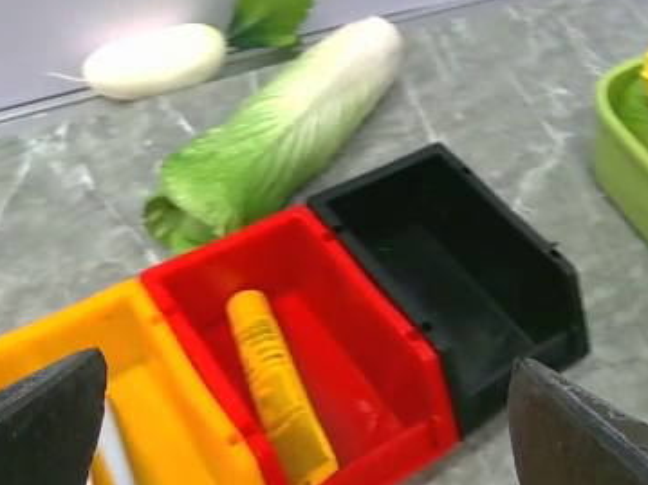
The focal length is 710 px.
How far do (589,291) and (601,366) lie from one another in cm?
6.8

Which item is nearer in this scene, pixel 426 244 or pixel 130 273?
pixel 130 273

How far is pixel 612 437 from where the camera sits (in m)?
0.096

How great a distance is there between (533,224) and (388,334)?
0.728ft

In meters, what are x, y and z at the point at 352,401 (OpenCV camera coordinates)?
(0.019, 0.106, 0.465)

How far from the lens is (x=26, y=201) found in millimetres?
559

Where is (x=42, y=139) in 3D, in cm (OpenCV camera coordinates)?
(-23.8, -8.6, 60.5)

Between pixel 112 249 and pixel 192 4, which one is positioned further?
pixel 192 4

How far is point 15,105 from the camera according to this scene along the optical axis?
2.111 ft

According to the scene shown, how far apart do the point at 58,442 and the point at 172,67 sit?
0.564 metres

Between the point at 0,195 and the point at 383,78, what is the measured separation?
33.0cm

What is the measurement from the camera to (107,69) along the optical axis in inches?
25.10

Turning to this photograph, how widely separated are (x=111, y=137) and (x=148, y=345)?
250 millimetres

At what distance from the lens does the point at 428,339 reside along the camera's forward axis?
40.9 centimetres

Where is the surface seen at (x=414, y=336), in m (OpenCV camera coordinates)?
(0.054, 0.056, 0.415)

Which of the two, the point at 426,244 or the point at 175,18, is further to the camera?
the point at 175,18

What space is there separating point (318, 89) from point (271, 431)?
10.79 inches

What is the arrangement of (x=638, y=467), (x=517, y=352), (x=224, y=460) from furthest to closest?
1. (x=517, y=352)
2. (x=224, y=460)
3. (x=638, y=467)

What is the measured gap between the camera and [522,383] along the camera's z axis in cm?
13.5

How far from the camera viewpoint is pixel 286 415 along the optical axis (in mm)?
417

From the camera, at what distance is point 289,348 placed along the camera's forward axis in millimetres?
488

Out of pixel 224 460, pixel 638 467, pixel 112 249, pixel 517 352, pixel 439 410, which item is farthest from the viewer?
pixel 112 249

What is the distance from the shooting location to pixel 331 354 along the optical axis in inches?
19.21
